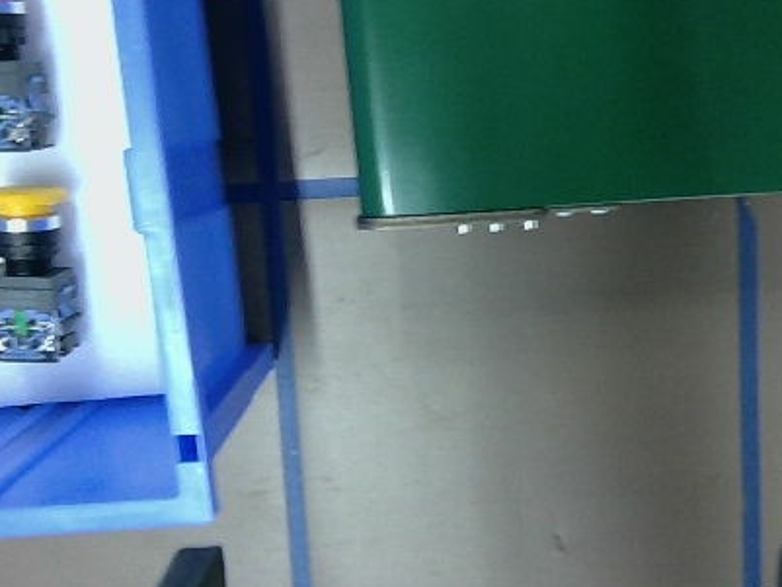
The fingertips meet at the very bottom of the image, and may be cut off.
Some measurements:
<question>Right or left: which way to slide the gripper toward the yellow button at pixel (16, 201)?</question>
<answer>left</answer>
<question>Before grasping, in my camera's picture, do I need to go up or down to point straight at the yellow button at pixel (16, 201)?</question>
<answer>up</answer>
<question>Please estimate how far the yellow button at pixel (16, 201) lies ahead of the gripper tips along its pointing axis. Give it in m.</question>
<answer>about 0.24 meters</answer>
